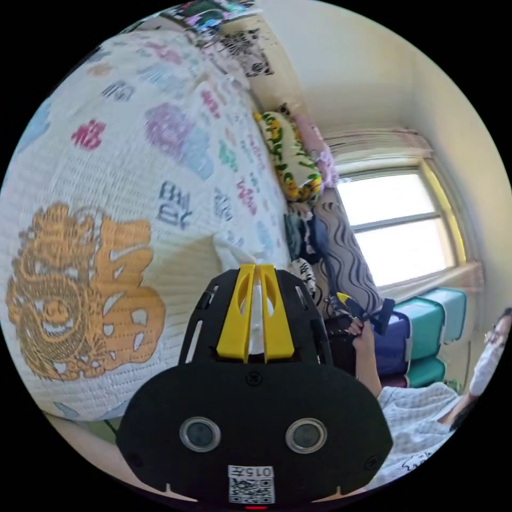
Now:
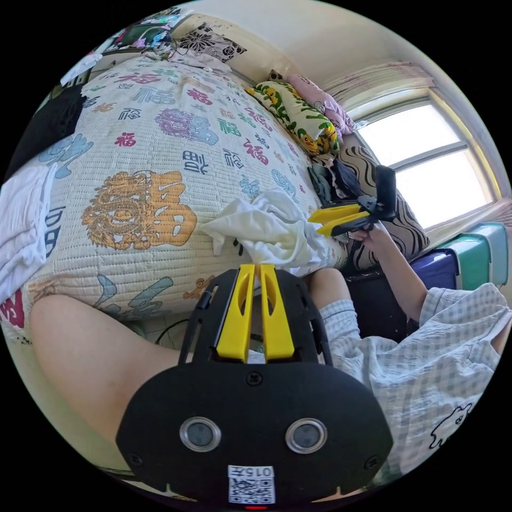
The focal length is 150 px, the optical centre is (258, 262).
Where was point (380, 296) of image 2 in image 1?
[331, 355]
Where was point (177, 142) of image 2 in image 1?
[160, 162]
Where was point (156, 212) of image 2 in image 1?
[104, 305]
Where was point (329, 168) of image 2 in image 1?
[306, 221]
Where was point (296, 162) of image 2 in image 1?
[277, 210]
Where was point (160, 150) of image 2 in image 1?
[130, 171]
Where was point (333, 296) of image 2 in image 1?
hidden
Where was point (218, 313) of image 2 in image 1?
on the gripper
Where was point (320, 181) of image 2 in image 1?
[294, 232]
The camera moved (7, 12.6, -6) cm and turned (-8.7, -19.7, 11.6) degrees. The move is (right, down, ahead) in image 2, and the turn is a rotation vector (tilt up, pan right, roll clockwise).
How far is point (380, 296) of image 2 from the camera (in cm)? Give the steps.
Match in image 1: (331, 355)
Lens distortion: too large to triangulate
Estimated depth ≈ 60.7 cm
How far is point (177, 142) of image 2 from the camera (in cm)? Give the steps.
Match in image 1: (160, 162)
Lens distortion: too large to triangulate
Estimated depth ≈ 24.7 cm
